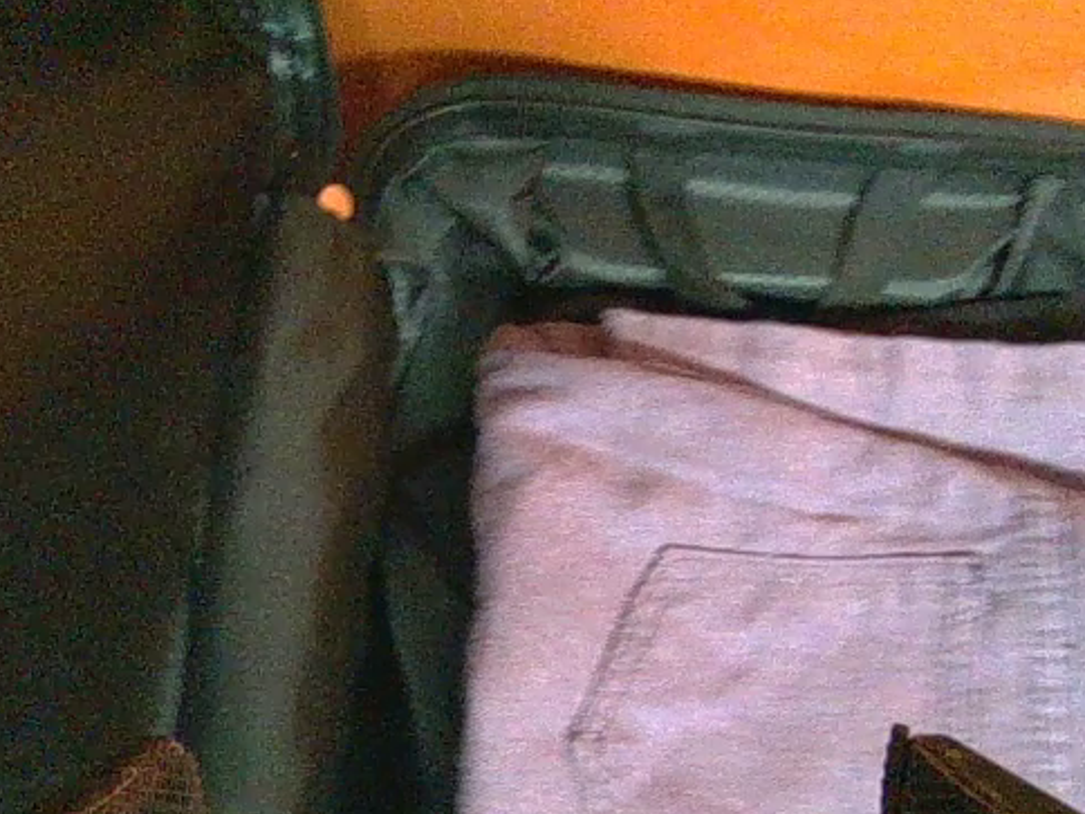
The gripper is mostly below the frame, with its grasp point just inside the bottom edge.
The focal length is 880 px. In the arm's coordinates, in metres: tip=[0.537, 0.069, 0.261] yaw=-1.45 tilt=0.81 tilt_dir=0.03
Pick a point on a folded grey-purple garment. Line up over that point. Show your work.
Folded grey-purple garment: at (817, 682)
Spot straight below the gripper: (489, 785)
Gap right in the picture ≈ 0.102 m
Gap up in the picture ≈ 0.030 m
Picture right, in the arm's axes = (cos(yaw), sin(yaw)) = (cos(-1.45), sin(-1.45)) = (0.121, -0.993)
Picture up, in the arm's axes = (-sin(yaw), cos(yaw)) = (0.993, 0.121)
Move = gap right * picture right + gap up * picture up = 0.102 * (0.121, -0.993) + 0.030 * (0.993, 0.121) = (0.042, -0.098) m
Target = tip + move = (0.537, 0.069) + (0.042, -0.098) = (0.579, -0.029) m
Distance to move = sqrt(0.042^2 + (-0.098)^2) = 0.107 m
Lined up to begin with (within 0.02 m)? 0.107 >= 0.02, so no
